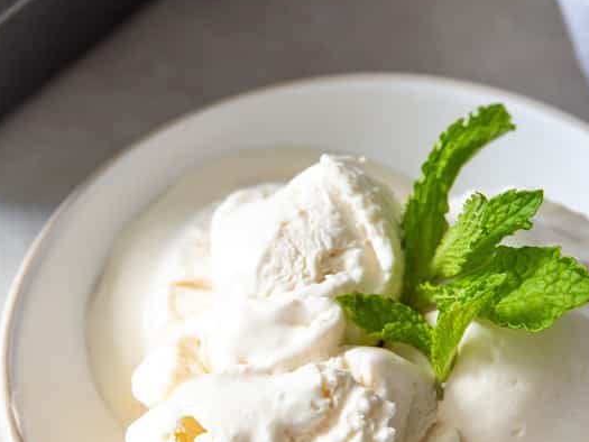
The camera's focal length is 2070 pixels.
Input: Estimate the distance between the camera and the mint sprig at (471,258).
(a) 0.45 meters (b) 0.21 meters
Output: (a) 0.45 meters
Input: Estimate the distance between the camera and the scoop of vanilla ice cream at (544,396).
(a) 0.29 meters (b) 0.44 meters
Output: (b) 0.44 meters
Input: Distance between the scoop of vanilla ice cream at (544,396) and the mint sprig at (471,258) please
(a) 0.03 meters (b) 0.08 meters (c) 0.05 meters
Output: (a) 0.03 meters
